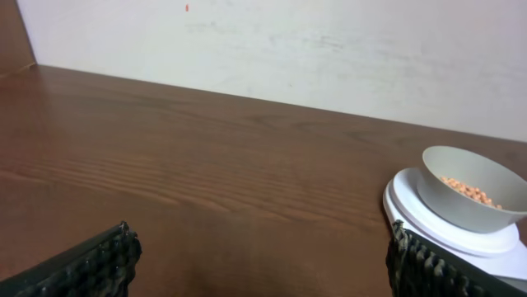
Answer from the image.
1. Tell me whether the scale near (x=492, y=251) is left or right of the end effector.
It's right for the scale near (x=492, y=251).
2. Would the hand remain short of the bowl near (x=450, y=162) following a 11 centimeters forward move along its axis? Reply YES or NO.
YES
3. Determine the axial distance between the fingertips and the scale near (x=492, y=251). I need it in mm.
Estimated 137 millimeters.
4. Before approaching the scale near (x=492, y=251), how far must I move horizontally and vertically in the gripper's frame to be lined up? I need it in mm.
You'd move 244 millimeters to the right and 151 millimeters down.
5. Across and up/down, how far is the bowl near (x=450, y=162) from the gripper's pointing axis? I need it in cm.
The in-plane displacement from the gripper axis to the bowl near (x=450, y=162) amounts to 24.6 centimeters to the right and 9.9 centimeters down.
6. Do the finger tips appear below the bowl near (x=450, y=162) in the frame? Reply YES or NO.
YES.
